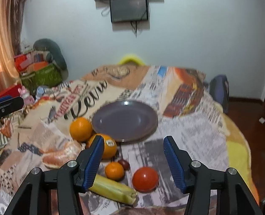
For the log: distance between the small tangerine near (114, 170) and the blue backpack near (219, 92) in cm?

141.8

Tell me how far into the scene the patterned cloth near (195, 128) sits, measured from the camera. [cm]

34.5

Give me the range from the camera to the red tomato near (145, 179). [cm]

20.3

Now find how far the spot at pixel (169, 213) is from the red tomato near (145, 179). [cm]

8.2

